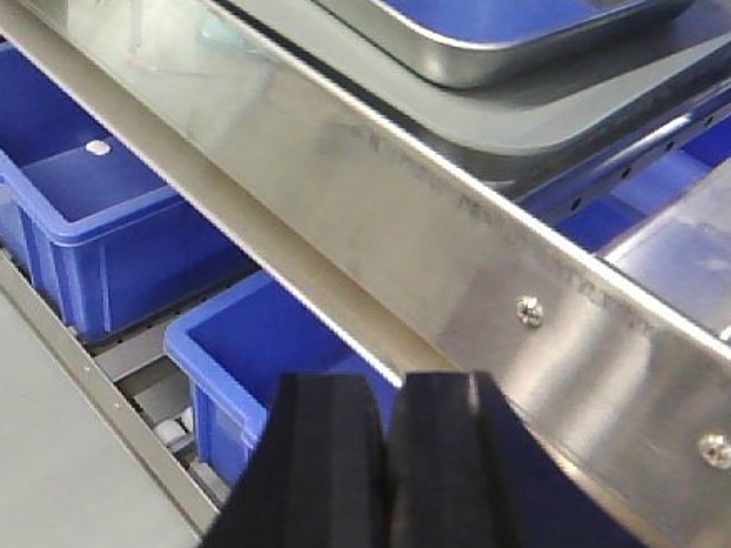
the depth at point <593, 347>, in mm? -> 222 millimetres
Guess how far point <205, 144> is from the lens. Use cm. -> 34 centimetres
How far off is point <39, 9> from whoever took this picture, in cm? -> 40 centimetres
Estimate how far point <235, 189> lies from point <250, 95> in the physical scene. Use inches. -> 2 inches
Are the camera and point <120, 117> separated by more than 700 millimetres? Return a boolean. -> false
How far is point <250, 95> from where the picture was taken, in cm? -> 30 centimetres
